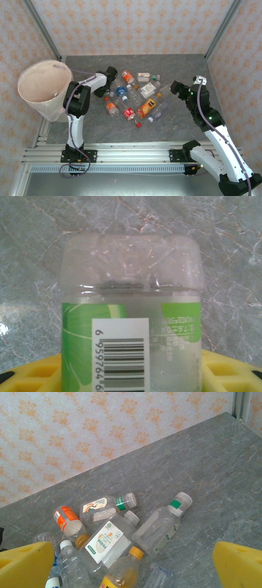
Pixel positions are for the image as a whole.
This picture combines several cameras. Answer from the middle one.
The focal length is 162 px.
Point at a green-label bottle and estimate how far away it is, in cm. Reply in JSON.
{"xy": [131, 330], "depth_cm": 5.5}
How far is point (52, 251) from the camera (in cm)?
10.5
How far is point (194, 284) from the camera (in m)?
0.105
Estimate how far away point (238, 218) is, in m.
0.119
